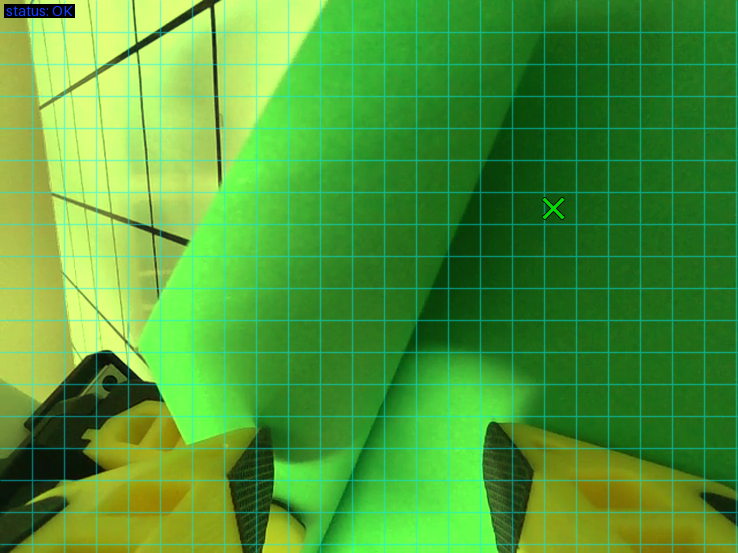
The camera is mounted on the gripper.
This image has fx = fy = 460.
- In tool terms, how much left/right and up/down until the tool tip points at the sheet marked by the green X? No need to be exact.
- Right by 3 centimeters, up by 5 centimeters.
